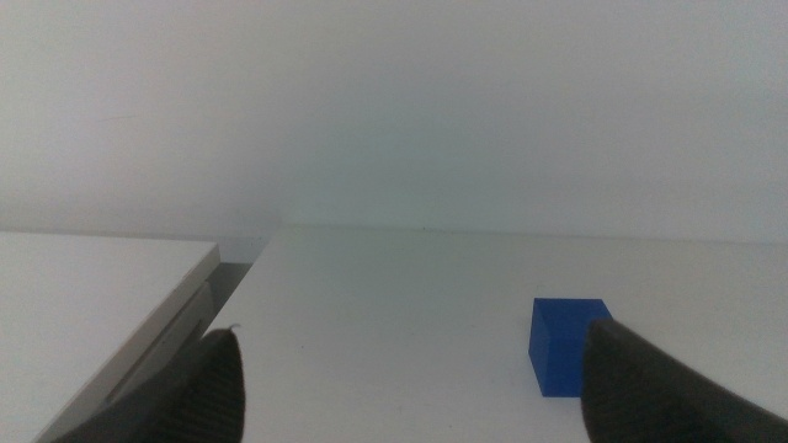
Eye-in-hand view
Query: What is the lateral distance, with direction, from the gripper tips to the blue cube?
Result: The left-right offset of the blue cube with respect to the end effector is 4.6in to the right.
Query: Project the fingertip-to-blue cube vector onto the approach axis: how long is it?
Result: The along-axis distance from the fingertips to the blue cube works out to 9.8in.
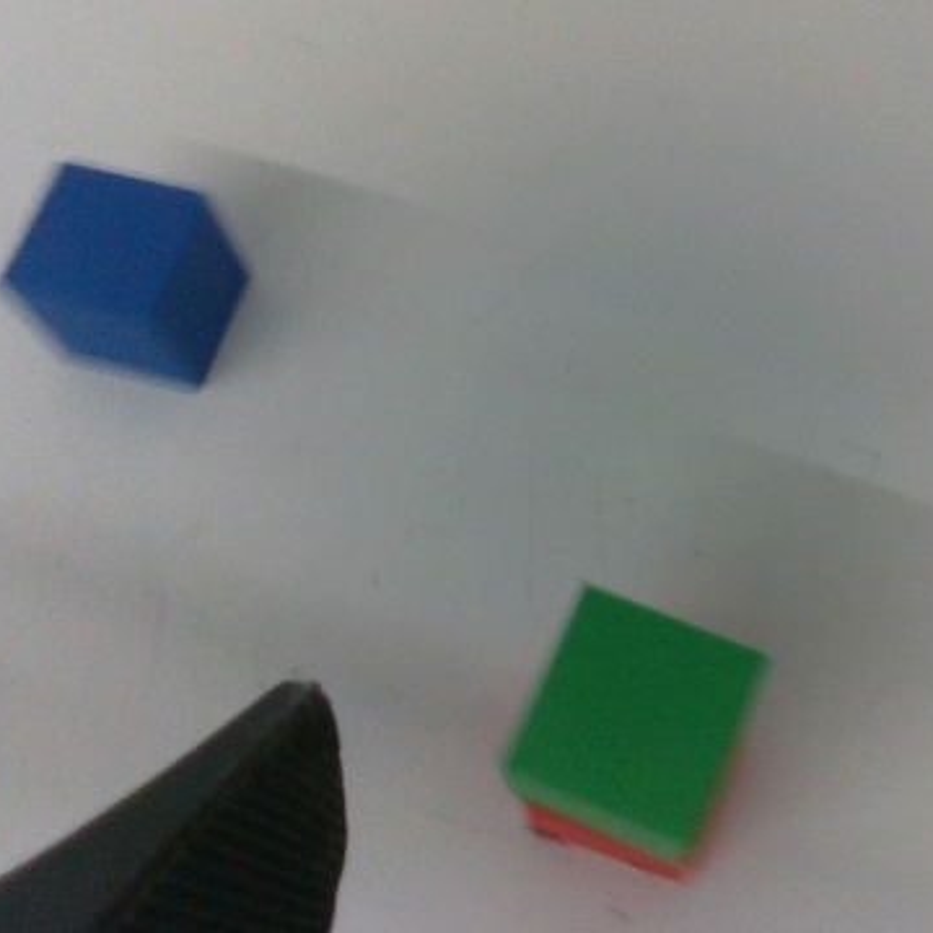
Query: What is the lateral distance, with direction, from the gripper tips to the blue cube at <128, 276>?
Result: The left-right offset of the blue cube at <128, 276> with respect to the end effector is 6.7in to the left.
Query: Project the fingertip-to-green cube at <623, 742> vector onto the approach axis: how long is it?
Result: The along-axis distance from the fingertips to the green cube at <623, 742> works out to 5.2in.
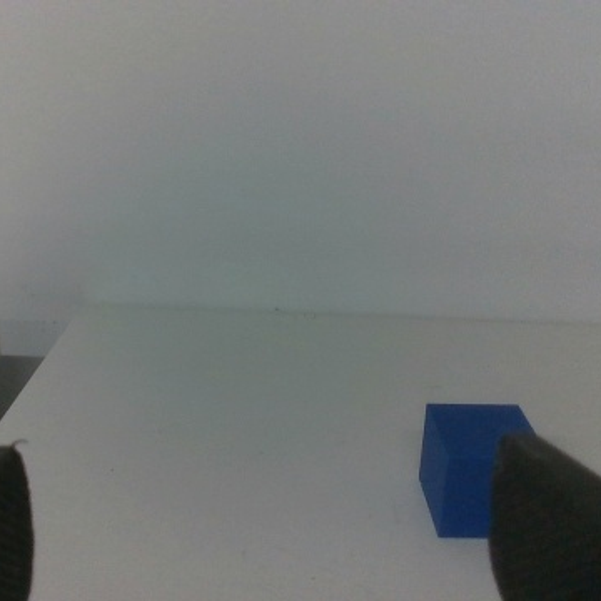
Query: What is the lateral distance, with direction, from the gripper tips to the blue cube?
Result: The left-right offset of the blue cube with respect to the end effector is 4.7in to the right.
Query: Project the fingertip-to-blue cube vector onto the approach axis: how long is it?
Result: The along-axis distance from the fingertips to the blue cube works out to 9.9in.
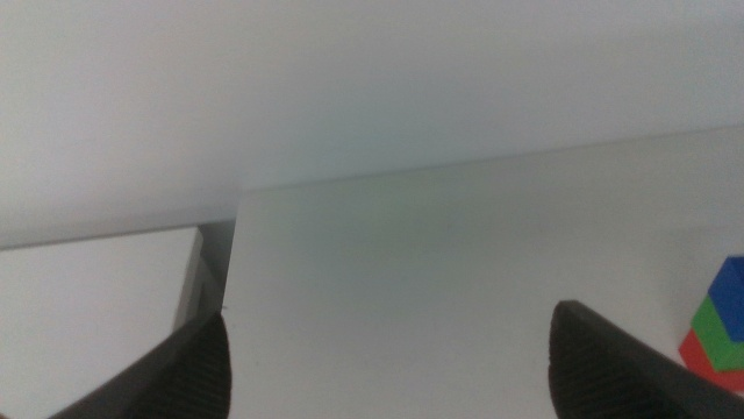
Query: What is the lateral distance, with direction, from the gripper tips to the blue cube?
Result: The left-right offset of the blue cube with respect to the end effector is 11.4in to the right.
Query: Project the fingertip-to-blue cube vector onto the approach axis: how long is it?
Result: The along-axis distance from the fingertips to the blue cube works out to 11.2in.
